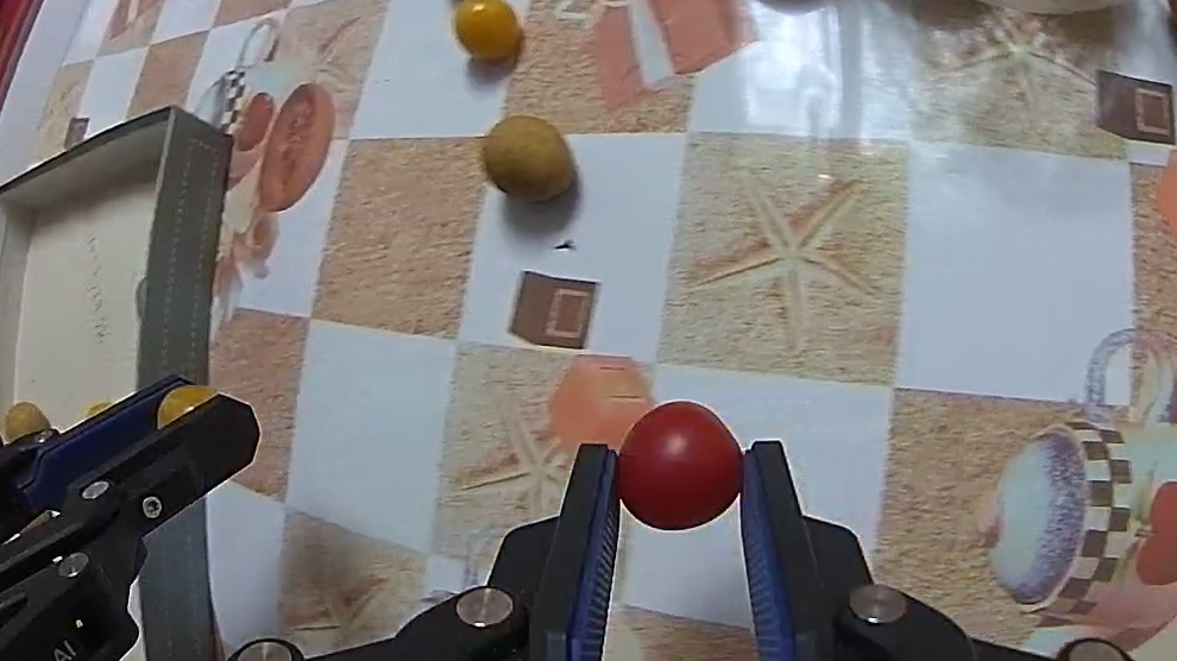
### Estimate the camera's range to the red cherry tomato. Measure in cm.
About 11.2 cm.

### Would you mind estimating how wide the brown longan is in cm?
About 2.8 cm.

